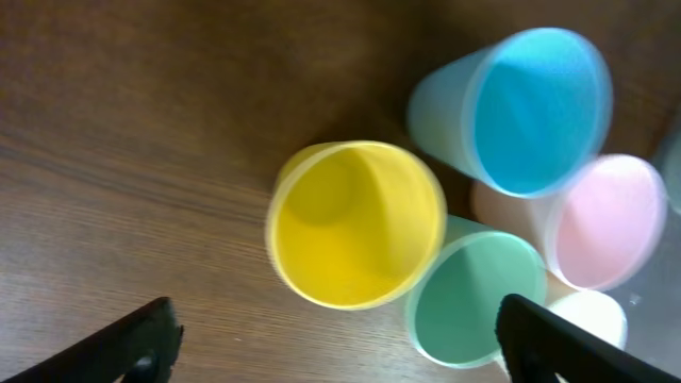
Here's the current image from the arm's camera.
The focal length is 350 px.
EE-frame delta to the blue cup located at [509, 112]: 4 inches right, 1 inch up and 5 inches forward
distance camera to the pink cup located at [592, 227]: 8 inches
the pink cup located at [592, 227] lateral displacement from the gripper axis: 6 inches right
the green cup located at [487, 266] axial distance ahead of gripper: 4 inches
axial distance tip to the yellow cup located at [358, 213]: 5 inches
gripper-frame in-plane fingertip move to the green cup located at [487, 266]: 3 inches right; 2 inches down
